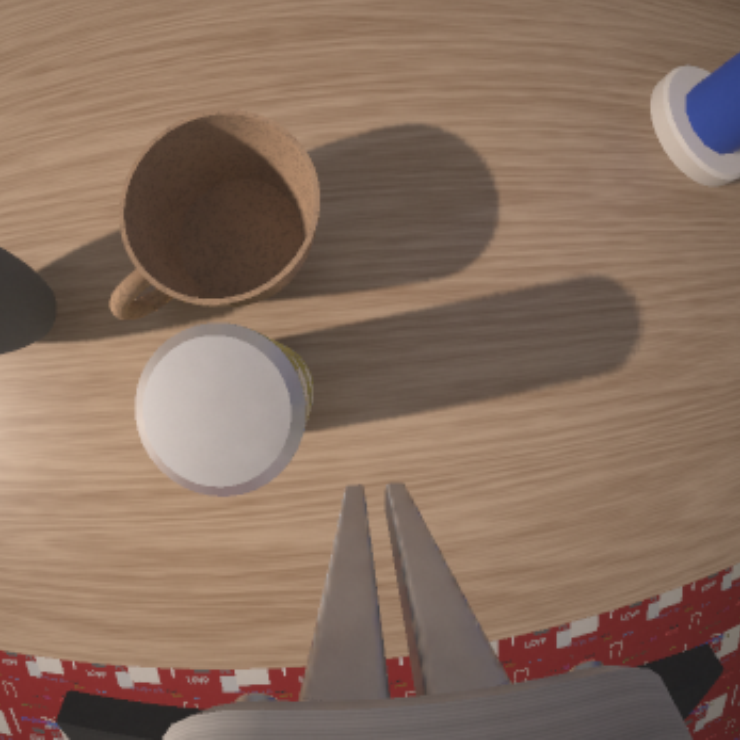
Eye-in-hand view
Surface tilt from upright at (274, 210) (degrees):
90
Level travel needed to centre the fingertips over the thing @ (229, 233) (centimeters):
11.2
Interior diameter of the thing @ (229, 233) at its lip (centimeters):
8.5
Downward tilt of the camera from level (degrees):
85
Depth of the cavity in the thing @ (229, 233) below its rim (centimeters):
6.7
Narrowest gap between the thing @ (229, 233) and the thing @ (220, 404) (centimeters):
1.3
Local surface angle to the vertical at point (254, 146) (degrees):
6
